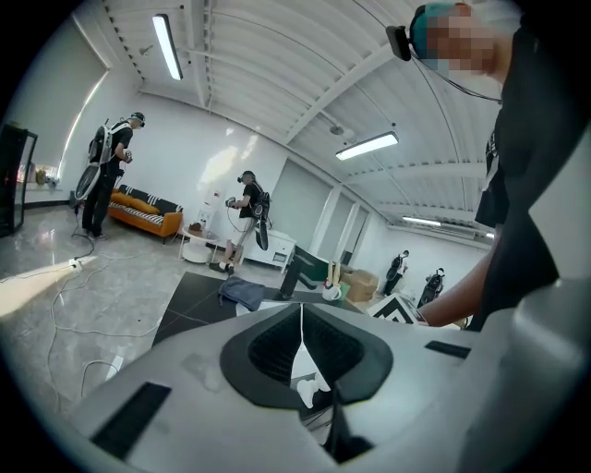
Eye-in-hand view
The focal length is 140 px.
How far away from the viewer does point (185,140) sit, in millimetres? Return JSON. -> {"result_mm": 2039}
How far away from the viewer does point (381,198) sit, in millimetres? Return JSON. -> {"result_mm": 3801}
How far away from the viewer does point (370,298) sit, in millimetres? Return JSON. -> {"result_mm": 3131}
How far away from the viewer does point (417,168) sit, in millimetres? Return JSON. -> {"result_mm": 1922}
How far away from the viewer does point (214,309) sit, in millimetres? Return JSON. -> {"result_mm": 319}
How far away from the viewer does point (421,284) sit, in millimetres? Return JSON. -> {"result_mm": 3166}
